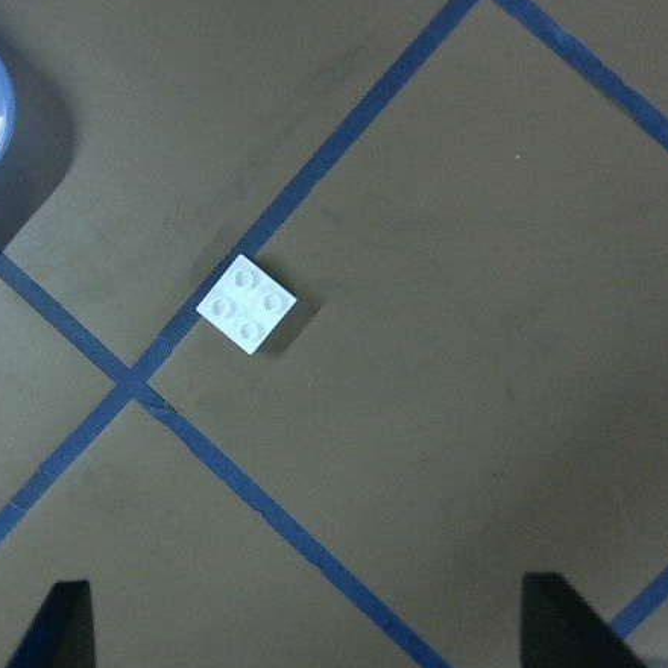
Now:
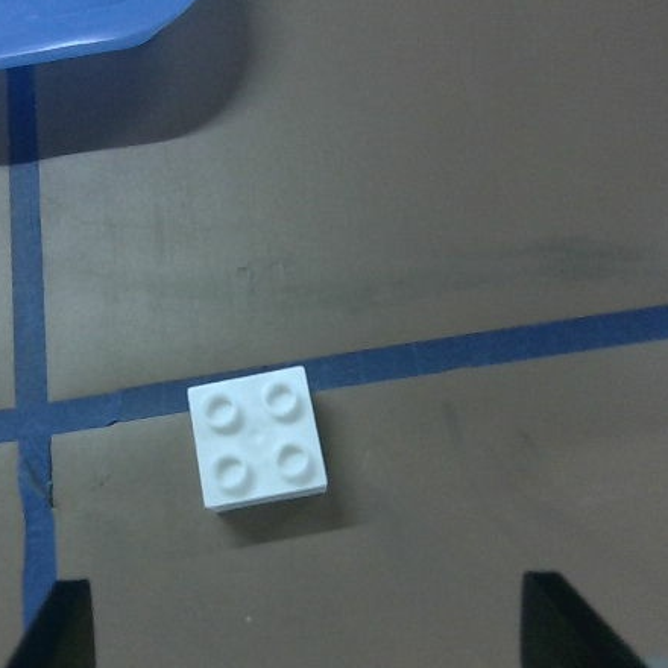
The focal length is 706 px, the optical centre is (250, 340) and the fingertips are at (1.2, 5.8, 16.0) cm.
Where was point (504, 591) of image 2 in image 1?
[414, 276]
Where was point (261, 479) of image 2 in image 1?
[264, 322]
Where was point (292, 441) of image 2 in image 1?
[263, 293]
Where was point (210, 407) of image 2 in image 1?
[214, 309]
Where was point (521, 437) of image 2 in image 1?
[369, 197]
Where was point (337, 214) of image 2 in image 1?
[189, 151]
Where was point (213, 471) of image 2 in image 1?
[241, 336]
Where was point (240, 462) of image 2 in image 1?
[249, 322]
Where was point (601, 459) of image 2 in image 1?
[414, 175]
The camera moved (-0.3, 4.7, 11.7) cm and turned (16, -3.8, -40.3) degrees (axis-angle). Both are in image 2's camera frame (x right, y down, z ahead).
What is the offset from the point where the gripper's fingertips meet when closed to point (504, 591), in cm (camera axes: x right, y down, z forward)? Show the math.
Match in image 1: (414, 276)
Lens distortion: small
Without the rotation = (414, 276) rotated by (-16, 3.8, 40.3) degrees = (401, 605)
Shift in x = 401 - 504 = -103 px
Pixels from centre = 401 - 250 = 151 px
Depth = (focal length * move right - pixels from centre * move ahead) / shift = (706 * (-0.3) - 151 * 11.7) / (-103) = (-211.8 - 1766.7) / (-103) = -1978.5 / (-103) = 19.2 cm
Right of the camera = (x - centre x) * depth / focal length = (504 - 250) * 19.2 / 706 = 6.9 cm
Down from the camera = (y - centre y) * depth / focal length = (591 - 340) * 19.2 / 706 = 6.8 cm
Offset = (right, down, depth) - fingertips = (6.9, 6.8, 19.2) - (1.2, 5.8, 16.0) = (5.7, 1.0, 3.2) cm
Is that point where the fingertips would close? no
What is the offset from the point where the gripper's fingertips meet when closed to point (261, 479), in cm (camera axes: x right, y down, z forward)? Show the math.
Match in image 1: (264, 322)
Lens distortion: small
Without the rotation = (264, 322) rotated by (-16, 3.8, 40.3) degrees = (249, 537)
Shift in y = 537 - 479 = 58 px
Pixels from centre = 537 - 340 = 197 px
Depth = (focal length * move down - pixels from centre * move ahead) / shift = (706 * 4.7 - 197 * 11.7) / 58 = (3318.2 - 2304.9) / 58 = 1013.3 / 58 = 17.5 cm
Right of the camera = (x - centre x) * depth / focal length = (261 - 250) * 17.5 / 706 = 0.3 cm
Down from the camera = (y - centre y) * depth / focal length = (479 - 340) * 17.5 / 706 = 3.4 cm
Offset = (right, down, depth) - fingertips = (0.3, 3.4, 17.5) - (1.2, 5.8, 16.0) = (-0.9, -2.4, 1.5) cm
Is that point where the fingertips would close? no
